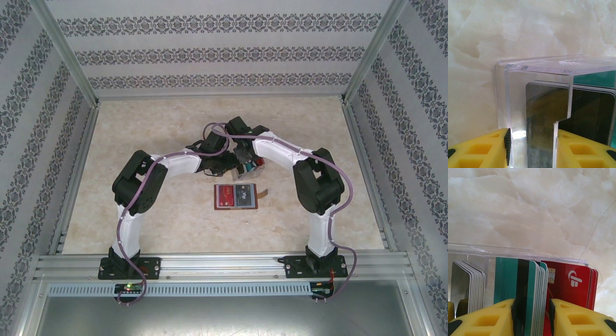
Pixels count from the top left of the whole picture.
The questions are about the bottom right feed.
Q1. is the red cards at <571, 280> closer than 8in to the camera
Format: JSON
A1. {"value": true}

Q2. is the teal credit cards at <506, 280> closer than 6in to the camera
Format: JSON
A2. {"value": true}

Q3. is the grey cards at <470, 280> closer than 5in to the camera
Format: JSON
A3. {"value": true}

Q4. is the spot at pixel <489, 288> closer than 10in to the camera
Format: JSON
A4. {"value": true}

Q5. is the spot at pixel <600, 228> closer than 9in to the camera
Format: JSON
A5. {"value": true}

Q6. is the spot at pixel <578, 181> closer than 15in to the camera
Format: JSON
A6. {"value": true}

